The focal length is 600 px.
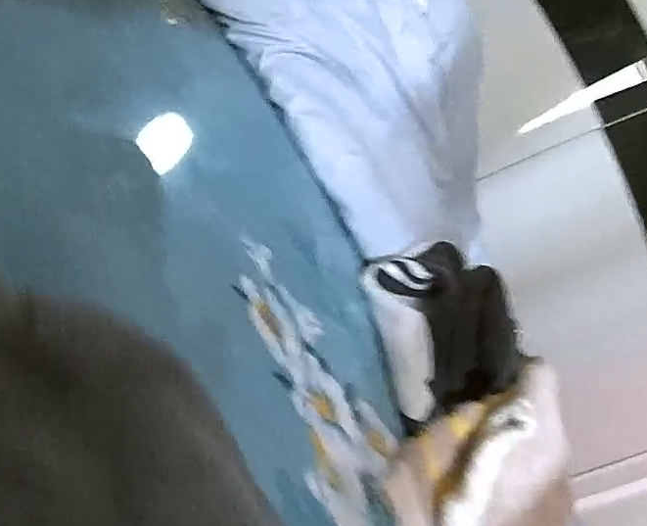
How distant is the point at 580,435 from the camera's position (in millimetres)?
1900

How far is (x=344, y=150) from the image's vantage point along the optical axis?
0.583 metres

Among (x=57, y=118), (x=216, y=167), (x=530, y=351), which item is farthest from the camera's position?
(x=530, y=351)

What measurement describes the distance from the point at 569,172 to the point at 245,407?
65.85 inches

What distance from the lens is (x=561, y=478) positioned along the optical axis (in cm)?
57.8

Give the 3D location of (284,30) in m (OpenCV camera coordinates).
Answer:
(-0.025, -0.236, 0.580)

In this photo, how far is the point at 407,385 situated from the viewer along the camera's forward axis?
0.488 m

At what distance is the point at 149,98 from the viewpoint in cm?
34.4

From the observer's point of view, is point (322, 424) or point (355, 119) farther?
point (355, 119)

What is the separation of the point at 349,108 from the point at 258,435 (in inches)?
17.08

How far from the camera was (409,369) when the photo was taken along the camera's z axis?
1.620 ft

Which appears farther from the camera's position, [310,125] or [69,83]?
[310,125]

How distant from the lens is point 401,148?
732mm

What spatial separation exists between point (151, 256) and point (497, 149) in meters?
1.630

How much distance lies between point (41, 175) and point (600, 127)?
69.31 inches

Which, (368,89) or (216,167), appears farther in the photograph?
(368,89)

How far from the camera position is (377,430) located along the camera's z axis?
1.387 ft

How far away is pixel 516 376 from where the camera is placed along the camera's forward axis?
1.797 feet

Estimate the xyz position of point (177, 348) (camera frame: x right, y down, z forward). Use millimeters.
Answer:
(-62, 36, 248)

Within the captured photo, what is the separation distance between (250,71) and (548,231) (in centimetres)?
142.0

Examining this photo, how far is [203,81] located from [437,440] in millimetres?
330

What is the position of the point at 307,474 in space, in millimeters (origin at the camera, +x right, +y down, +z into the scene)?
(-6, 111, 305)

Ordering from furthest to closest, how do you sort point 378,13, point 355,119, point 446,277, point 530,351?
point 530,351
point 378,13
point 355,119
point 446,277
